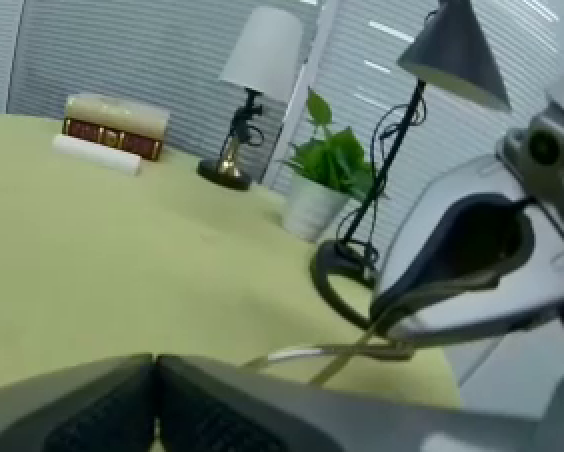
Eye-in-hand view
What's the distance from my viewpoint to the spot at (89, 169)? 40.7cm
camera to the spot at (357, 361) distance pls 29.9cm
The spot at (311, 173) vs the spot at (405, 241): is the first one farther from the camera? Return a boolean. True
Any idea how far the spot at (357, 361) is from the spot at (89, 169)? 45.0cm
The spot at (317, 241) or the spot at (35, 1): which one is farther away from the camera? The spot at (35, 1)
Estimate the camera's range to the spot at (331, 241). 52.4cm
